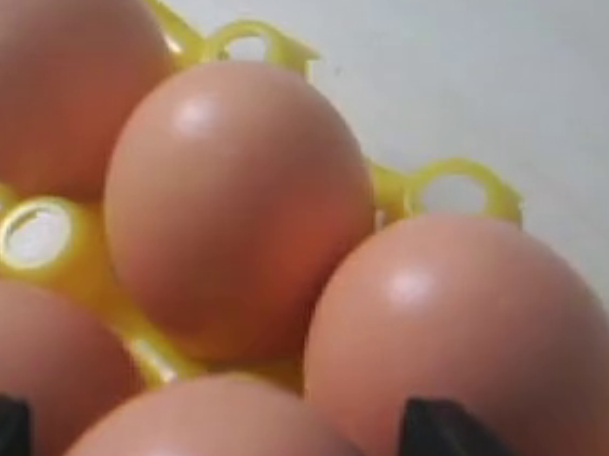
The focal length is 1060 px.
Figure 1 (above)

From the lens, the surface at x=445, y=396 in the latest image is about 0.12 meters away.
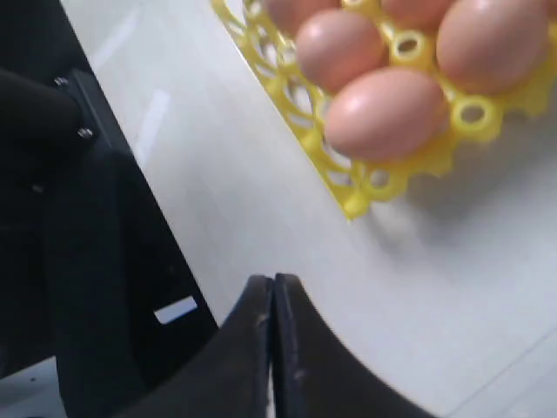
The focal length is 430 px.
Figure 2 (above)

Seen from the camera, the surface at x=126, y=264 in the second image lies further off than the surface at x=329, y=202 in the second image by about 0.10 meters.
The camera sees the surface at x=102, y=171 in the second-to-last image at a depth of 0.18 meters.
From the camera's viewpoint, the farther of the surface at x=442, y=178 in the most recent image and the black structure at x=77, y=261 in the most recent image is the black structure at x=77, y=261 in the most recent image.
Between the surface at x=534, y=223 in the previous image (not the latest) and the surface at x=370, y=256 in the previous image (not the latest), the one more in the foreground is the surface at x=370, y=256 in the previous image (not the latest).
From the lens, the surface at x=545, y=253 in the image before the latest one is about 0.14 meters away.
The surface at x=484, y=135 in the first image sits 0.22 meters from the camera.
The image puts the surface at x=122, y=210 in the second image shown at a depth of 0.35 meters.
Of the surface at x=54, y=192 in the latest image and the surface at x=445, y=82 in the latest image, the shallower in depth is the surface at x=445, y=82 in the latest image.
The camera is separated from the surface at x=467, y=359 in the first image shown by 0.12 meters.
